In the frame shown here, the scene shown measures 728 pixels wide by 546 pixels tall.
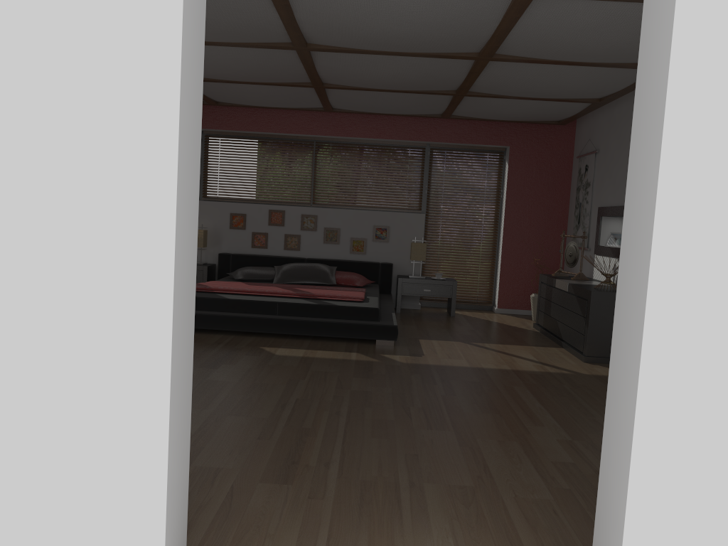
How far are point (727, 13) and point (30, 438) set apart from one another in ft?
6.75

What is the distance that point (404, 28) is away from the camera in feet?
13.2

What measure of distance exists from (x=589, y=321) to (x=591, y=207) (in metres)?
2.22

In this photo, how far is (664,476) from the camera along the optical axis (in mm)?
1629

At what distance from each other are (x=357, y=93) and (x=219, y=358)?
3176mm

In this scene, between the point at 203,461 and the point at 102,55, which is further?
the point at 203,461

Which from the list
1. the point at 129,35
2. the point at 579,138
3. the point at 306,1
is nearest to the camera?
the point at 129,35

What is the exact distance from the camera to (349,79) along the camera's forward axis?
572cm

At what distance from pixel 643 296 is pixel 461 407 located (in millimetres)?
2316

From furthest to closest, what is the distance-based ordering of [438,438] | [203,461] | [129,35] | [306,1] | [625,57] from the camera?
[625,57], [306,1], [438,438], [203,461], [129,35]

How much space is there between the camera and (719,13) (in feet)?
5.02

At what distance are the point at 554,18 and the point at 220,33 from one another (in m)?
2.25

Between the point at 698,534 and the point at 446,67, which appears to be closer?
the point at 698,534

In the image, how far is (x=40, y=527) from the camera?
1677mm

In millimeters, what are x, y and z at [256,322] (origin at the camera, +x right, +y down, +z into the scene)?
(-942, 432, 5516)

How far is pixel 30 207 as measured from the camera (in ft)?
5.26

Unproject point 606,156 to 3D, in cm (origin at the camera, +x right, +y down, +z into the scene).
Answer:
(258, -125, 672)

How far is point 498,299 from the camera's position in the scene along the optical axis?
8015 mm

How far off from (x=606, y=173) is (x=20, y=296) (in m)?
6.21

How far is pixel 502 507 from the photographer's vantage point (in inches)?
97.4

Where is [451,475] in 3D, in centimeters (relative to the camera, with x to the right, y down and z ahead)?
(38, 89, 277)

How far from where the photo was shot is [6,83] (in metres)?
1.58
